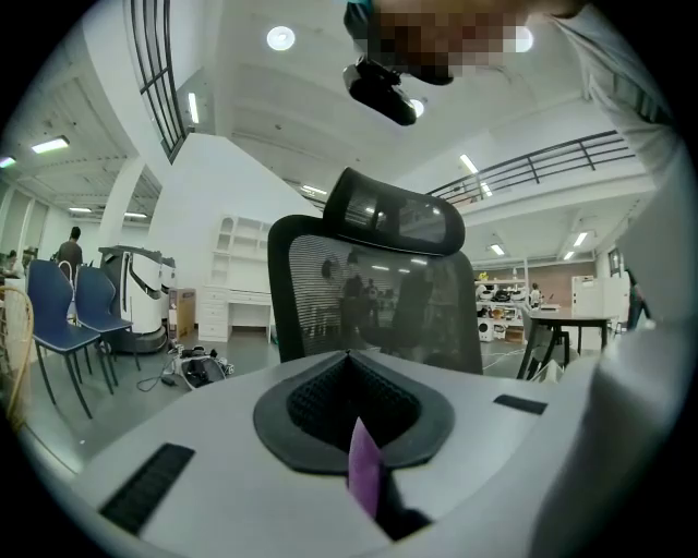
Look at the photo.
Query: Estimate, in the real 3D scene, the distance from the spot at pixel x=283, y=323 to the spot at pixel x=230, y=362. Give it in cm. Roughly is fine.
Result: 180 cm.
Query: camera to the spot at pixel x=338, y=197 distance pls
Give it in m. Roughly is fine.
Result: 0.28 m.
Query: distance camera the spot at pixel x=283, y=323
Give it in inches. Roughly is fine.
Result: 9 in.
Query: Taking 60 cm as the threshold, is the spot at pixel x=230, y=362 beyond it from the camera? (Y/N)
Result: Y.
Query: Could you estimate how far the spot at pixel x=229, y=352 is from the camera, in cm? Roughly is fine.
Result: 157 cm.
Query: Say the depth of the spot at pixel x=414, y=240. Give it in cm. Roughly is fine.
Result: 36 cm.
